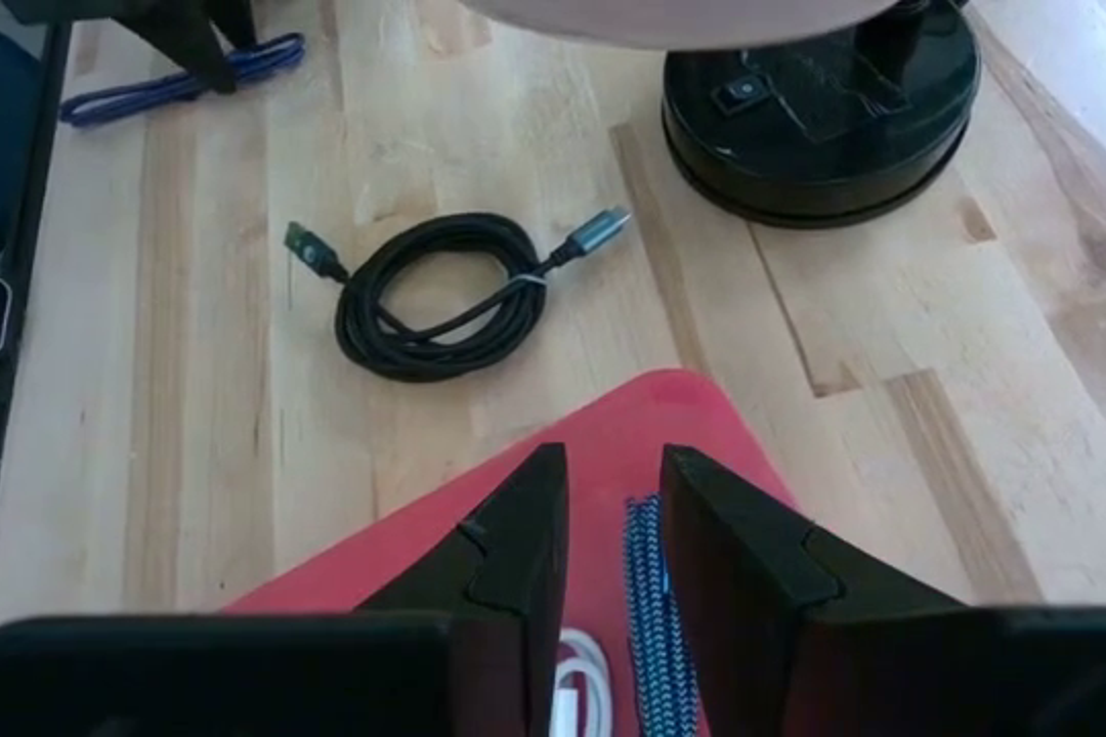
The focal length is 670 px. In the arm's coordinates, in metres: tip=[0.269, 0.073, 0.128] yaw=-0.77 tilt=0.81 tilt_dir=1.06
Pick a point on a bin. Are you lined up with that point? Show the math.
Bin: at (607, 471)
Going straight down, the gripper lands at: (700, 573)
Gap right in the image ≈ -0.031 m
Gap up in the image ≈ 0.036 m
Image right, in the arm's axes = (cos(yaw), sin(yaw)) = (cos(-0.77), sin(-0.77)) = (0.718, -0.696)
Image up, in the arm's axes = (-sin(yaw), cos(yaw)) = (0.696, 0.718)
Move = gap right × image right + gap up × image up = -0.031 × (0.718, -0.696) + 0.036 × (0.696, 0.718) = (0.003, 0.047) m
Goal = tip + move = (0.269, 0.073) + (0.003, 0.047) = (0.272, 0.120) m
Distance to move = √(0.003² + 0.047²) = 0.047 m
Lined up (within 0.02 m)? 0.047 ≥ 0.02, so no
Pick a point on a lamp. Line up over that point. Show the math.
Lamp: at (822, 103)
Going straight down, the gripper lands at: (700, 573)
Gap right in the image ≈ 0.063 m
Gap up in the image ≈ 0.177 m
Image right, in the arm's axes = (cos(yaw), sin(yaw)) = (cos(-0.77), sin(-0.77)) = (0.718, -0.696)
Image up, in the arm's axes = (-sin(yaw), cos(yaw)) = (0.696, 0.718)
Move = gap right × image right + gap up × image up = 0.063 × (0.718, -0.696) + 0.177 × (0.696, 0.718) = (0.168, 0.083) m
Goal = tip + move = (0.269, 0.073) + (0.168, 0.083) = (0.437, 0.156) m
Distance to move = √(0.168² + 0.083²) = 0.187 m
Already lined up (within 0.02 m)? 0.187 ≥ 0.02, so no
